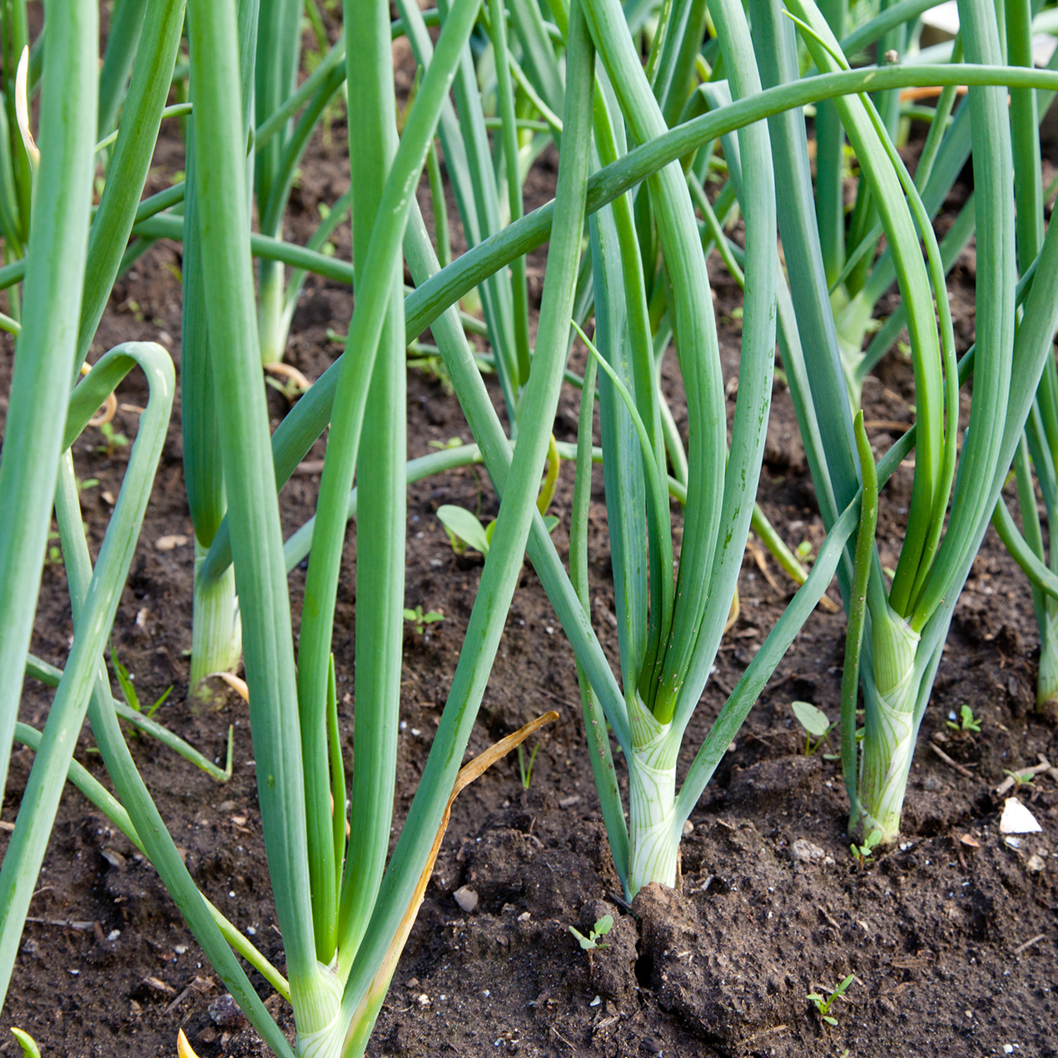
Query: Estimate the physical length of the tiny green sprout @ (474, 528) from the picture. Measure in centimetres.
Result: 3.6
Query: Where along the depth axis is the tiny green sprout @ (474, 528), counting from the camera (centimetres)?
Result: 51.9
